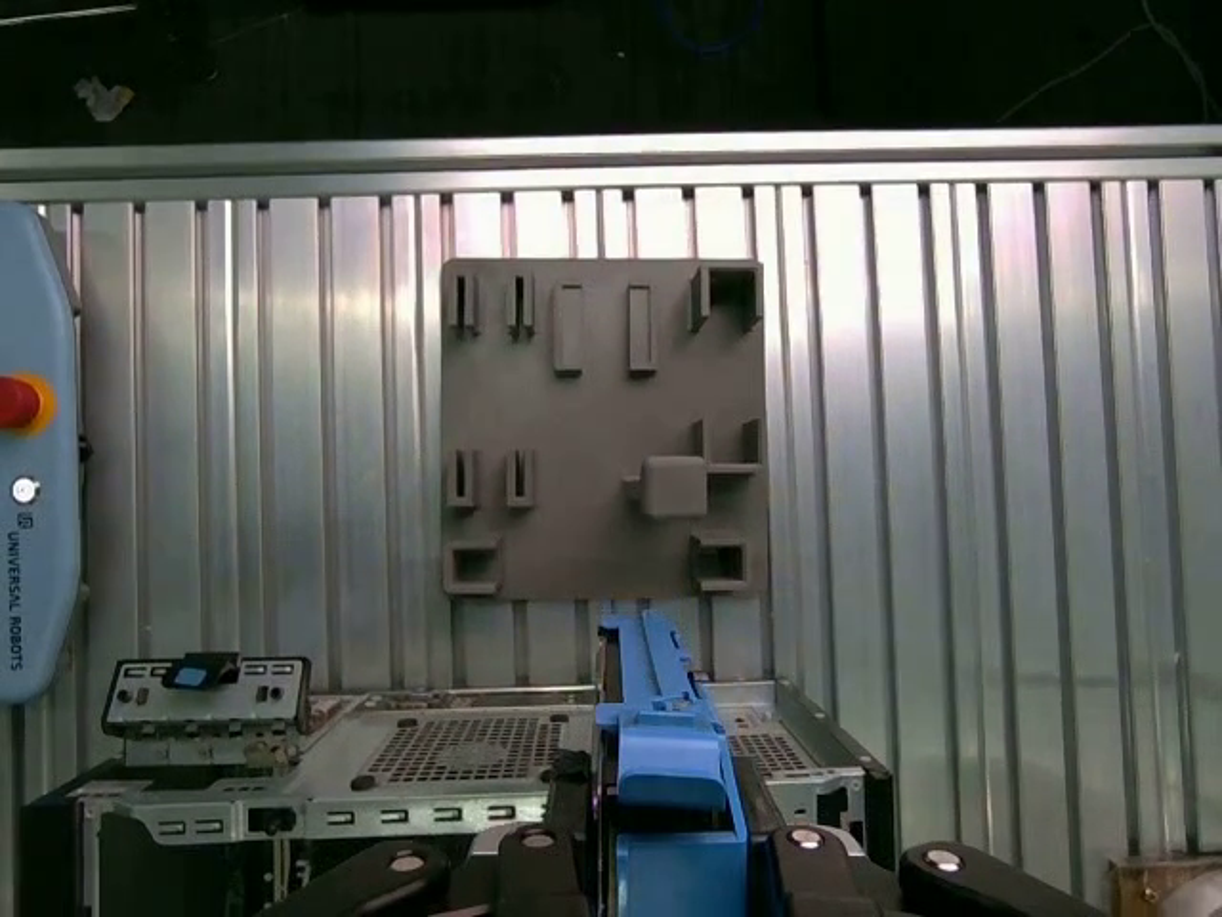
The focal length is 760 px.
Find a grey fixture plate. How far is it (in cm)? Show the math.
Location: (592, 371)
Edges: (605, 260), (605, 598)
Span in the image = 598 - 260 = 338 px
Physical span: about 21.5 cm
Distance from the camera = focal length * physical span / span in the image = 760 * 21.5 / 338 = 48.3 cm
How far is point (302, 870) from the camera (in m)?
0.395
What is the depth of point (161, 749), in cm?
35.1
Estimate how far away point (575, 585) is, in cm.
47.7
